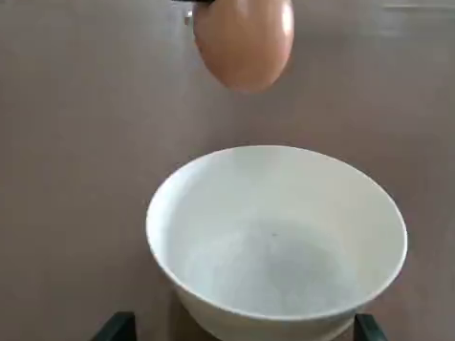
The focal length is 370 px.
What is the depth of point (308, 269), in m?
0.205
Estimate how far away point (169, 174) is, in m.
0.276
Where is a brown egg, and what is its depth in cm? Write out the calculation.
Location: (244, 31)
Edges: (193, 27), (292, 27)
Size in the image = 292 - 193 = 99 px
Physical size ≈ 4.9 cm
Depth = focal length * physical size / size in the image = 370 * 4.9 / 99 = 18.3 cm
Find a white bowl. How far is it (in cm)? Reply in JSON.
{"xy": [274, 240], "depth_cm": 22.0}
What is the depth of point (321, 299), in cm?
19.1
